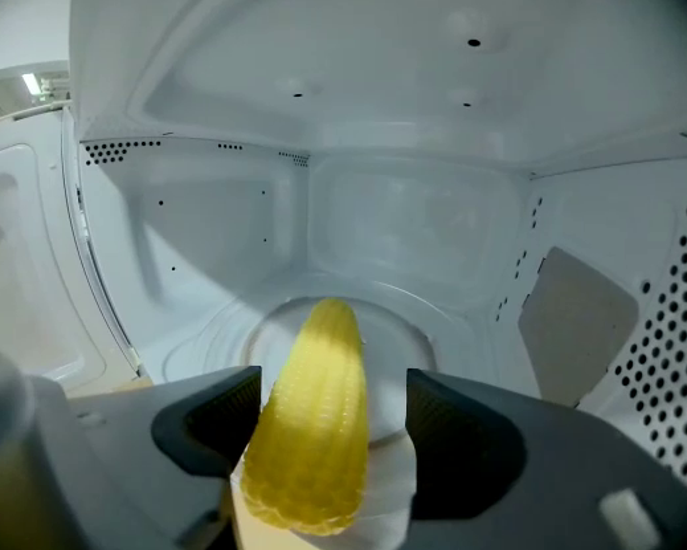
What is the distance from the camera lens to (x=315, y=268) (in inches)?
12.06

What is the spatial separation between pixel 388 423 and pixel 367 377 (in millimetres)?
42

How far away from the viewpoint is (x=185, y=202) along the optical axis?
0.505 ft

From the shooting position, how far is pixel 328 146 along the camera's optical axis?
0.221 metres

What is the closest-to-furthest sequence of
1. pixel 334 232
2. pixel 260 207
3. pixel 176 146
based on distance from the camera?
pixel 176 146 → pixel 260 207 → pixel 334 232

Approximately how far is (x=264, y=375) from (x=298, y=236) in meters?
0.211

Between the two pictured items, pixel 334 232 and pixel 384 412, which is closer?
pixel 384 412

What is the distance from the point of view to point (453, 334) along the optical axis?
19.7 centimetres

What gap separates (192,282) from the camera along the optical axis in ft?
0.590

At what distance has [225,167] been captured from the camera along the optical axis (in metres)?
0.172

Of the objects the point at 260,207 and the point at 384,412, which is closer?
the point at 384,412

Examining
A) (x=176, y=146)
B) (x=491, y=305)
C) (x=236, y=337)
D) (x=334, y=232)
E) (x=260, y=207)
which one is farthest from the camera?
(x=334, y=232)

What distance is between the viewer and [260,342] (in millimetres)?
177

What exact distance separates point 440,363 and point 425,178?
0.660ft

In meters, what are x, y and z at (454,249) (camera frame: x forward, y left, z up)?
(0.226, -0.135, 0.031)

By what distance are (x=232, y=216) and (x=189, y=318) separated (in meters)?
0.123

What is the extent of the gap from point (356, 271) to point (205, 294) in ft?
0.657

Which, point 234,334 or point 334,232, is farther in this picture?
point 334,232

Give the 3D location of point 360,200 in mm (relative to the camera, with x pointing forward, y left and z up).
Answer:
(261, -24, 100)

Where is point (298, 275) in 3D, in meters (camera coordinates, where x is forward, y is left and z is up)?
(0.286, 0.066, 0.000)

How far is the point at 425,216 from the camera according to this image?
23.1 centimetres

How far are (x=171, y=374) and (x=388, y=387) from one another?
0.179 metres

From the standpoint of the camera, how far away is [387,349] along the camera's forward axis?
18.3 centimetres
